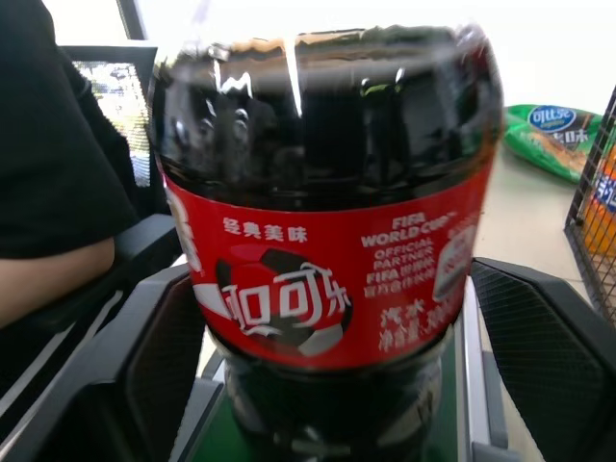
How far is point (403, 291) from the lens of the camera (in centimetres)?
5.9

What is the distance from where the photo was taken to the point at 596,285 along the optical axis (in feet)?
0.863

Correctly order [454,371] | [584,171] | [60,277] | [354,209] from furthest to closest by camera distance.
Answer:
[60,277], [584,171], [454,371], [354,209]

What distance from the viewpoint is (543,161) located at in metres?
0.384

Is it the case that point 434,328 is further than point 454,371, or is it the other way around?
point 454,371

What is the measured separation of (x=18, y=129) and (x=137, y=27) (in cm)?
65.1

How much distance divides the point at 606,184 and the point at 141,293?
0.320 meters

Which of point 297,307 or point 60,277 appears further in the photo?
point 60,277

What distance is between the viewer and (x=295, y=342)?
62 millimetres

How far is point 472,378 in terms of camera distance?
0.134 metres

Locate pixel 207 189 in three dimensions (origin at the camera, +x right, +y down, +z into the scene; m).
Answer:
(-0.015, -0.006, 0.056)

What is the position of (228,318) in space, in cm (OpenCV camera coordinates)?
(-1.3, 1.5, 6.5)

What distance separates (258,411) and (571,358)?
0.192 feet

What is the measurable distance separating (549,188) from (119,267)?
0.474 metres

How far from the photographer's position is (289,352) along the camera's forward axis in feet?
0.207

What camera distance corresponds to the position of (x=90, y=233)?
401 mm

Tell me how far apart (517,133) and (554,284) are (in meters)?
0.389

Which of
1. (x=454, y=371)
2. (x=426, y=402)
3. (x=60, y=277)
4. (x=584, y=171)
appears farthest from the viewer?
(x=60, y=277)

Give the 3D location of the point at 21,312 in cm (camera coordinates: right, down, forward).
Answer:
(-27.7, 7.8, 36.6)

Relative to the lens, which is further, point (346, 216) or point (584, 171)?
point (584, 171)

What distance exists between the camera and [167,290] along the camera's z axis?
7.2 cm

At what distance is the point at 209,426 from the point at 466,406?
3.37 inches

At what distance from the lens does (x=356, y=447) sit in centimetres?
7.6
